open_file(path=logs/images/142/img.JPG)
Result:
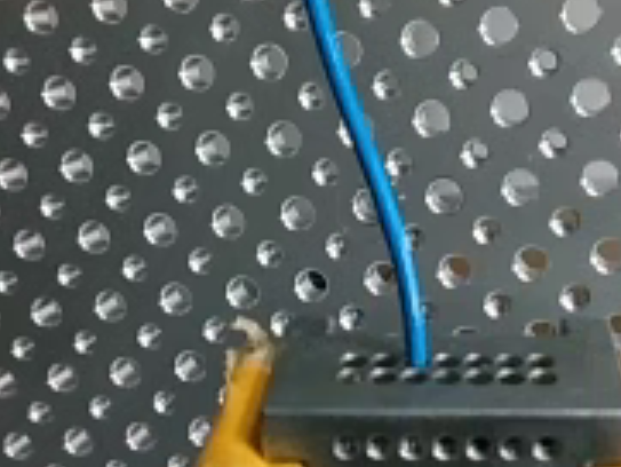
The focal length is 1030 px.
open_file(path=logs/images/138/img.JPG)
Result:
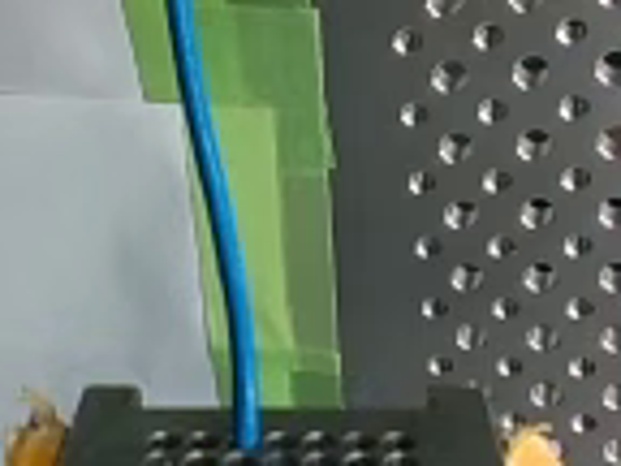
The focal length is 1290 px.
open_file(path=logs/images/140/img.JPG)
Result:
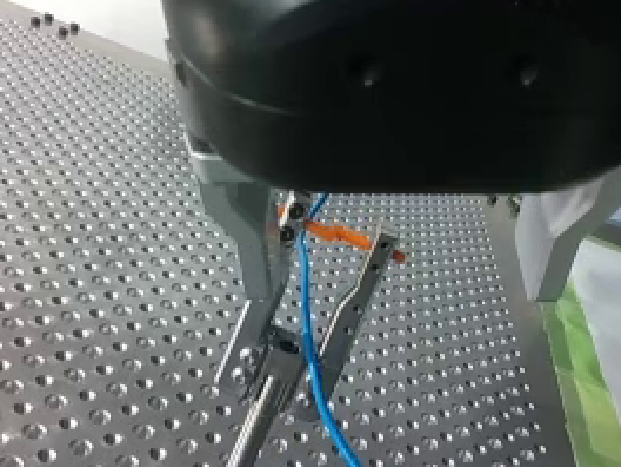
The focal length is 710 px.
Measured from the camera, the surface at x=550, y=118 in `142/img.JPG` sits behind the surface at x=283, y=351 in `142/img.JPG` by 12 centimetres.
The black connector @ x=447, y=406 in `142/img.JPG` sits 11 centimetres from the camera.
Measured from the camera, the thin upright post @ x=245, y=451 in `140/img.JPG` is 21 centimetres away.
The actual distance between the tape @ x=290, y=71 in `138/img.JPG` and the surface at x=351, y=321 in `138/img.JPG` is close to 8 centimetres.
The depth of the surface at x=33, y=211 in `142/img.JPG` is 30 centimetres.
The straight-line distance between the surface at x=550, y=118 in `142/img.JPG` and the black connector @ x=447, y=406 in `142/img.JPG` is 15 centimetres.
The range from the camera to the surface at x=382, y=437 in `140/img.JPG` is 37 centimetres.
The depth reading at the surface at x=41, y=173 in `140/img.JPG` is 50 centimetres.
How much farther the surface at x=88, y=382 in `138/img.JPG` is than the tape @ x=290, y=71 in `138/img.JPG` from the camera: 8 centimetres.
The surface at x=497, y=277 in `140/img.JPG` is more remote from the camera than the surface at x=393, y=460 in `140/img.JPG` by 24 centimetres.
